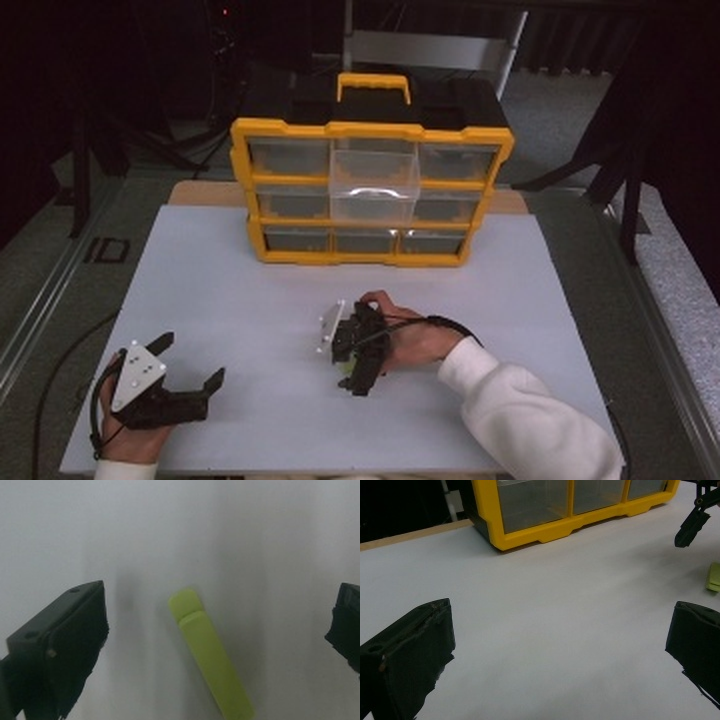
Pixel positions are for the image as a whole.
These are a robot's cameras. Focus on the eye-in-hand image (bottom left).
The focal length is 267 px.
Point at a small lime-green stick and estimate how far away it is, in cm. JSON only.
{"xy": [211, 665], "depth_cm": 11.5}
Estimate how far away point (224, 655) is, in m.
0.115
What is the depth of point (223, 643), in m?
0.127
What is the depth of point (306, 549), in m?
0.133
